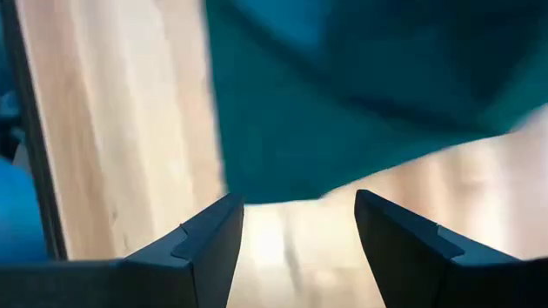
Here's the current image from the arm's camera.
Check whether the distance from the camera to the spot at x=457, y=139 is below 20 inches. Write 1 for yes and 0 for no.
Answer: 1
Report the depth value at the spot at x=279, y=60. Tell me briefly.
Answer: The range from the camera to the spot at x=279, y=60 is 9.2 inches.
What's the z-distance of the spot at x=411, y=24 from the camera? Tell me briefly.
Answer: Looking through the camera, the spot at x=411, y=24 is about 8.6 inches away.
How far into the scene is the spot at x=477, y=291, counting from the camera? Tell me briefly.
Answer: In camera coordinates, the spot at x=477, y=291 has a depth of 2.0 inches.
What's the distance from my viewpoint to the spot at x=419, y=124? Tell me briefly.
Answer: From the viewpoint of this photo, the spot at x=419, y=124 is 8.8 inches away.
